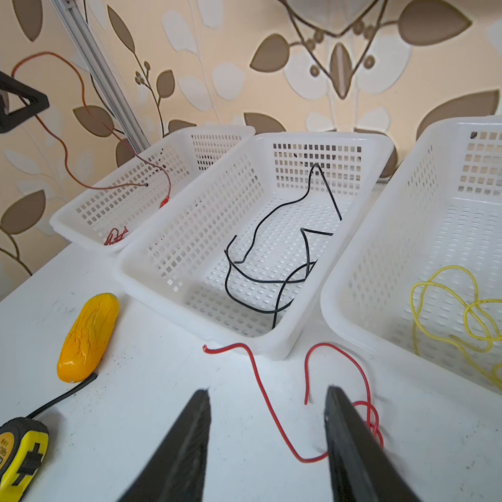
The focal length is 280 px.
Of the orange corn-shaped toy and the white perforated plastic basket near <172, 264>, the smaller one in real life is the orange corn-shaped toy.
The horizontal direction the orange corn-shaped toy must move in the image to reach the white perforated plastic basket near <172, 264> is right.
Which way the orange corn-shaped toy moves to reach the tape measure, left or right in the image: left.
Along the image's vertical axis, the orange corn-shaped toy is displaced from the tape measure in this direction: up.
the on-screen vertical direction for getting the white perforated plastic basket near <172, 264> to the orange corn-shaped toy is down
